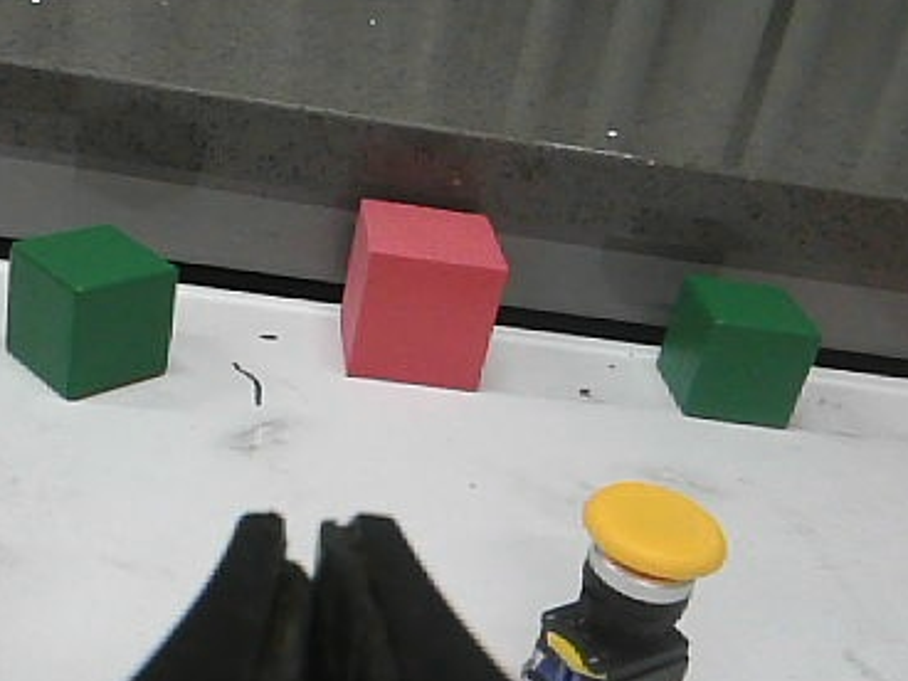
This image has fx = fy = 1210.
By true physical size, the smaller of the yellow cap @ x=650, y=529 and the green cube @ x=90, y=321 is the yellow cap.
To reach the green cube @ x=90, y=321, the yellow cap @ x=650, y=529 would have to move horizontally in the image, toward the left.
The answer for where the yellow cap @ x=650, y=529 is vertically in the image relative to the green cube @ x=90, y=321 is down.
